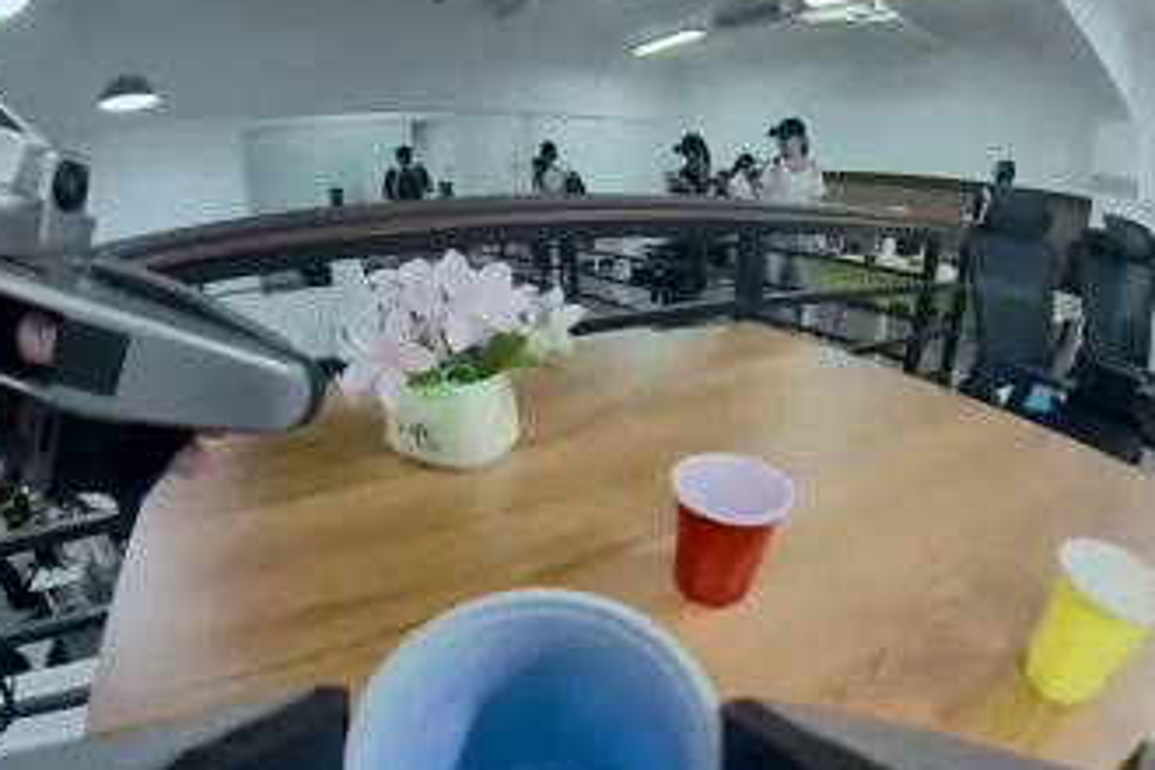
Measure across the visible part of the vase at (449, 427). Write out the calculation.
Actual size ~ 12.4 cm
Endpoints: (386, 439), (517, 415)
Size in the image = sqrt((517 - 386)**2 + (439 - 415)**2) = 133 px
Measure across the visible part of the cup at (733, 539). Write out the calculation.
Actual size ~ 9.4 cm
Endpoints: (733, 456), (733, 603)
Size in the image = 603 - 456 = 147 px
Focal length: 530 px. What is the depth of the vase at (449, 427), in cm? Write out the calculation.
Distance from the camera = focal length * actual size / size in the image = 530 * 12.4 / 133 = 49.4 cm
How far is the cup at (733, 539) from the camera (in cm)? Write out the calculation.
Distance from the camera = focal length * actual size / size in the image = 530 * 9.4 / 147 = 33.9 cm
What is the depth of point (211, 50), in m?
3.907
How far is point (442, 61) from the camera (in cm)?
492.5
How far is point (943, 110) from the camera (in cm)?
385.0
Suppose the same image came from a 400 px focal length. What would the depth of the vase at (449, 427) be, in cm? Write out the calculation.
Distance from the camera = focal length * actual size / size in the image = 400 * 12.4 / 133 = 37.3 cm
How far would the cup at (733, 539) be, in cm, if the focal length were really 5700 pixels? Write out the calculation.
Distance from the camera = focal length * actual size / size in the image = 5700 * 9.4 / 147 = 364.5 cm
